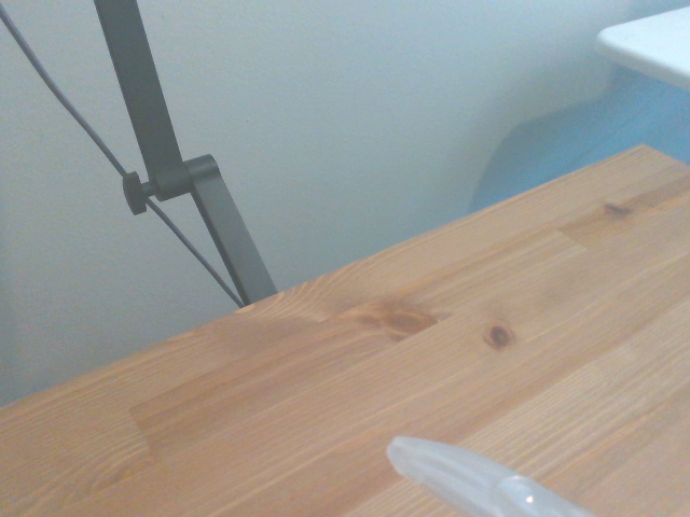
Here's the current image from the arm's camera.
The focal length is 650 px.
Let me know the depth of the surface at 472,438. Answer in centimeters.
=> It's roughly 36.8 cm from the lens.
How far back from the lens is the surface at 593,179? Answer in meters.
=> Close to 0.600 m.
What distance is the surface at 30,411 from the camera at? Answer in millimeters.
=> Approximately 382 mm.
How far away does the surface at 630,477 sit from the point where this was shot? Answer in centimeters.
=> 35.0 cm from the camera.
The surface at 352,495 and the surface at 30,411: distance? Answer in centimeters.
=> 19.3 cm or so.
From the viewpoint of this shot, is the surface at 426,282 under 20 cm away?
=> No
